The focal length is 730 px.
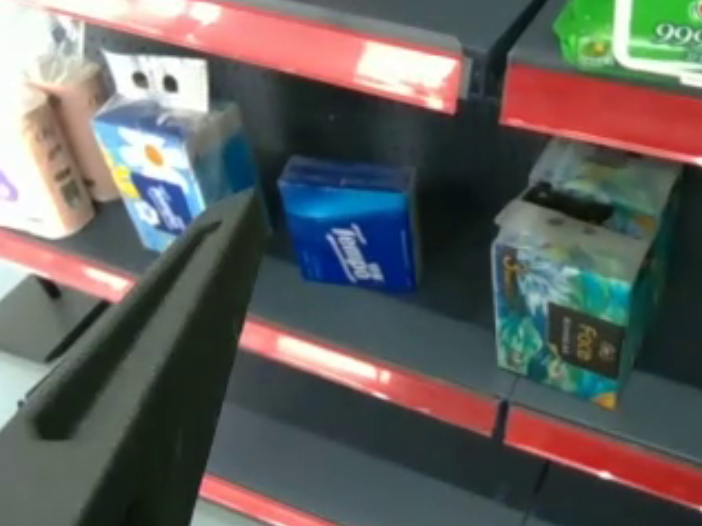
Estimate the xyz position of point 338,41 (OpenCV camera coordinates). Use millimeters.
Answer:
(-7, -156, 525)

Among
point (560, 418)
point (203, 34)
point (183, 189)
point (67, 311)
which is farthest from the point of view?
point (67, 311)

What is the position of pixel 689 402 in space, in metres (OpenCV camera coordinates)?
(0.341, 0.143, 0.701)

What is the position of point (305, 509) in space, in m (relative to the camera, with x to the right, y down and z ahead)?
(-0.062, 0.361, 1.118)

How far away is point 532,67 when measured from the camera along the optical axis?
1.510 ft

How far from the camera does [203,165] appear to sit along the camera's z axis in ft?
2.81

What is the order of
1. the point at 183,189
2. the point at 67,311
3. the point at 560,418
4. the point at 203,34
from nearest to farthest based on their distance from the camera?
the point at 203,34, the point at 560,418, the point at 183,189, the point at 67,311

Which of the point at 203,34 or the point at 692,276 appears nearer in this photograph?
the point at 203,34

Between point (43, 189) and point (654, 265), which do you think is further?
point (43, 189)

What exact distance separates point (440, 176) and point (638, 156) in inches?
13.01

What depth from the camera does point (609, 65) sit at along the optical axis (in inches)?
17.06

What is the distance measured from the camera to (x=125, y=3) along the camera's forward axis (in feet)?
2.07

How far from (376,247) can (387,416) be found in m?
0.45

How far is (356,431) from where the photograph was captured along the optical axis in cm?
120.1

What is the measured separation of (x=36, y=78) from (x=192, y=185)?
293 millimetres

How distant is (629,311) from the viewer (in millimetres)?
609

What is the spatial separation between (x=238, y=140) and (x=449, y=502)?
23.11 inches

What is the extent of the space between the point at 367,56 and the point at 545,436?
420mm

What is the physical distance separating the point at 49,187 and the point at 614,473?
79.5 centimetres

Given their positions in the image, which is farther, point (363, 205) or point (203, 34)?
point (363, 205)

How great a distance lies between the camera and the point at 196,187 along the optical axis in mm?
867

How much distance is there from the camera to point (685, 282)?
0.81m

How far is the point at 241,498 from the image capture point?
1176mm
